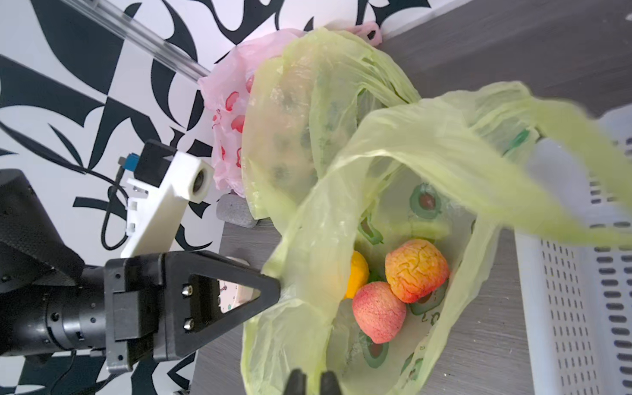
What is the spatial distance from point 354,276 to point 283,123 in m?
0.335

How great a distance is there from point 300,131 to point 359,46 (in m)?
0.171

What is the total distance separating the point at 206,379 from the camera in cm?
62.1

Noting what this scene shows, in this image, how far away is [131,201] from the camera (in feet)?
0.738

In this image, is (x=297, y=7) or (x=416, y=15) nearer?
(x=416, y=15)

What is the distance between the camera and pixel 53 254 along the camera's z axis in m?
0.200

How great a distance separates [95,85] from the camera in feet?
2.042

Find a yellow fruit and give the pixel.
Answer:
[357, 273]

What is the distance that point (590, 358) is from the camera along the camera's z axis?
0.219m

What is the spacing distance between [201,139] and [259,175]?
0.995 ft

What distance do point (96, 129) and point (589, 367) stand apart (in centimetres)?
81.7

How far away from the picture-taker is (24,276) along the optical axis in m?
0.196

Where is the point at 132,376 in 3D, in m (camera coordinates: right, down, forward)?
(-0.399, 0.365, 0.615)

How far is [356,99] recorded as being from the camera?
497 millimetres

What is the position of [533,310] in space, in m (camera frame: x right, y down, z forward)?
(0.156, 0.075, 0.199)

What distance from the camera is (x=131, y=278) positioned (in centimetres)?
18.0

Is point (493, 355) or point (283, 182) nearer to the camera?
point (493, 355)

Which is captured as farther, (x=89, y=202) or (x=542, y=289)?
(x=89, y=202)
